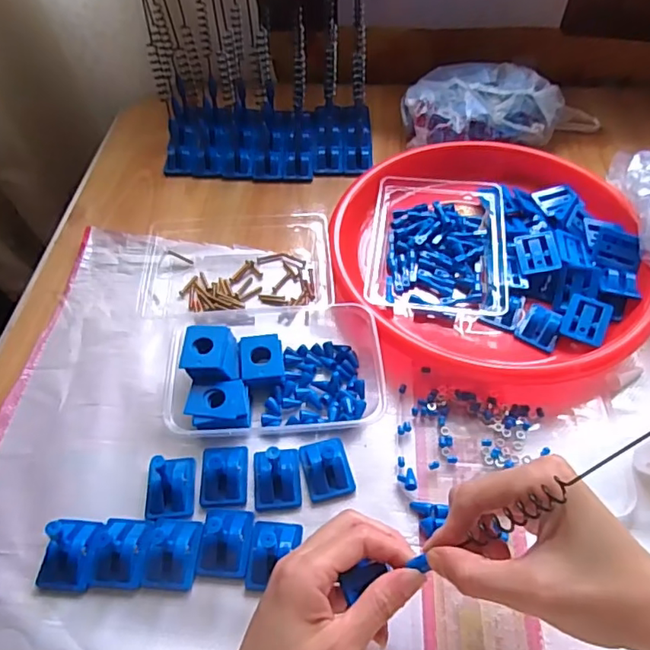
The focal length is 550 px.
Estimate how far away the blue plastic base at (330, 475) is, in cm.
40.7
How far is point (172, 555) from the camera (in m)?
0.359
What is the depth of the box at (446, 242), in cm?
53.1
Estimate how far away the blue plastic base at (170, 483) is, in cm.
38.8
